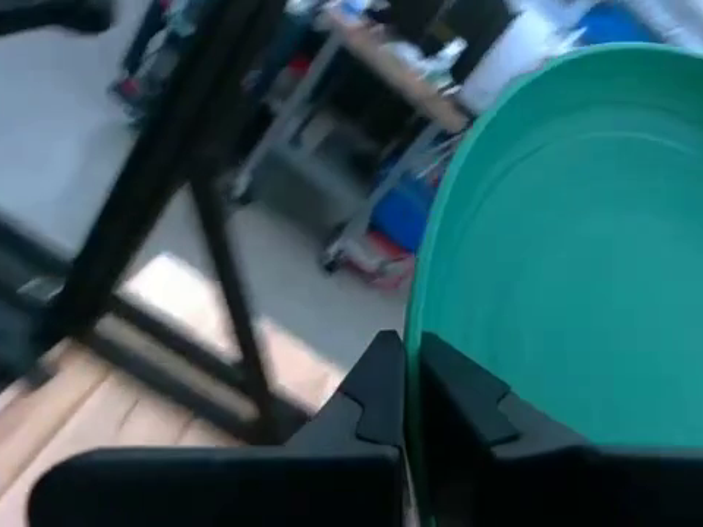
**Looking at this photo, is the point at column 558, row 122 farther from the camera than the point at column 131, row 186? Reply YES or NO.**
NO.

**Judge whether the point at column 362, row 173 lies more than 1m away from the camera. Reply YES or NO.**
YES.

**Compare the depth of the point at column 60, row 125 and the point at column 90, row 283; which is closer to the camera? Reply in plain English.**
Of the two, the point at column 60, row 125 and the point at column 90, row 283, the one nearest the camera is the point at column 90, row 283.

